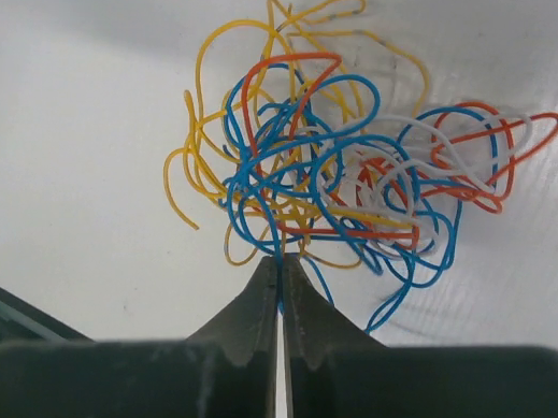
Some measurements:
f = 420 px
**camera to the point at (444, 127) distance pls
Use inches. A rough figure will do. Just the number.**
7

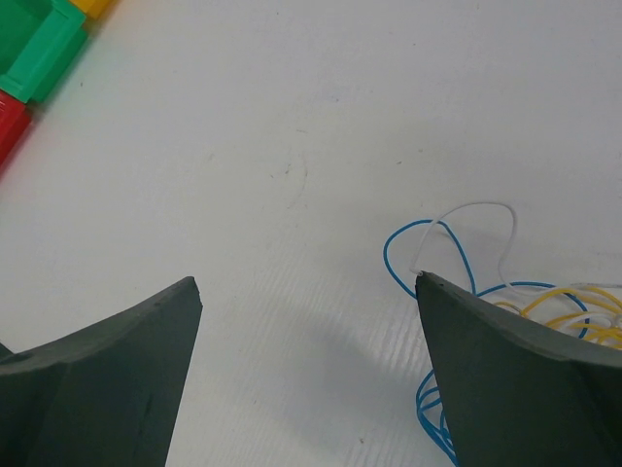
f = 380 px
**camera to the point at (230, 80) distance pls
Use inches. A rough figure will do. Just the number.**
14

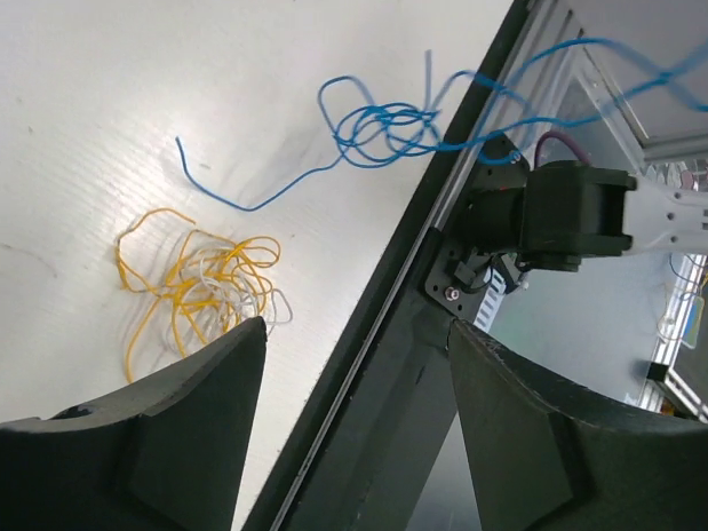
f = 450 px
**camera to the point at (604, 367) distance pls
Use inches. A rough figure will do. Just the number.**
24

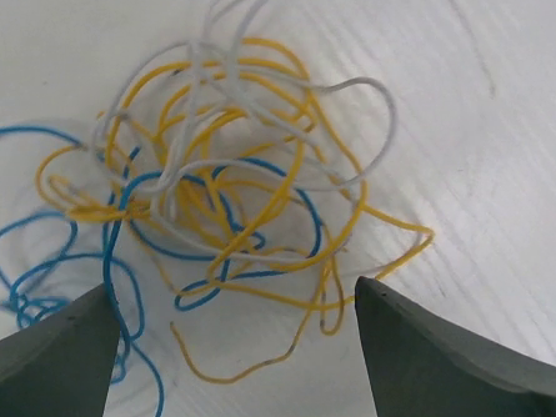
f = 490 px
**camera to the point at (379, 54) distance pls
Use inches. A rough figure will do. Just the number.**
7

